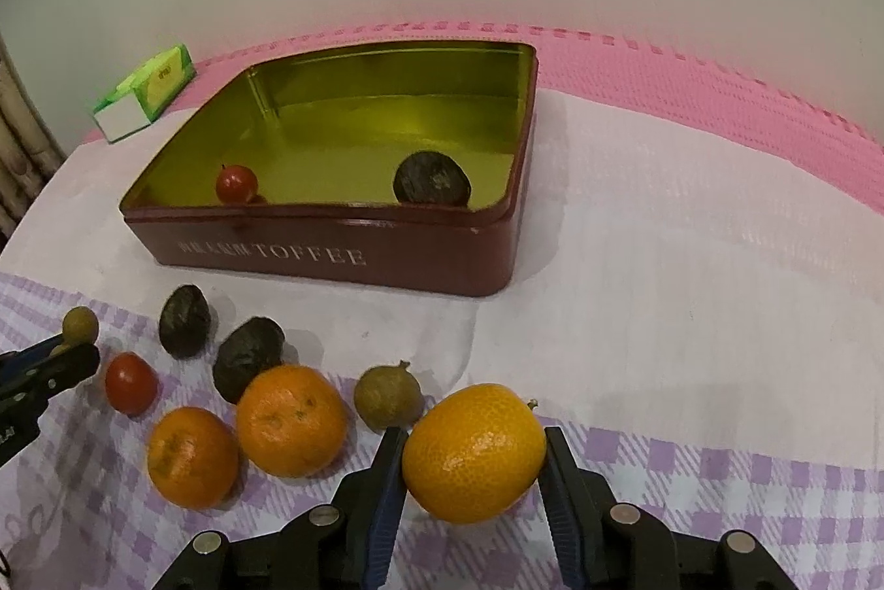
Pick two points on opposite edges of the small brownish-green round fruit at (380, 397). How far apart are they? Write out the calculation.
Physical size ≈ 2.5 cm
Endpoints: (354, 403), (420, 390)
Size in the image = √((420 − 354)² + (403 − 390)²) = 67 px
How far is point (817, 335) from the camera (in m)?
0.16
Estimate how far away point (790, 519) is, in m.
0.12
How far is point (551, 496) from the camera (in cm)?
9.5
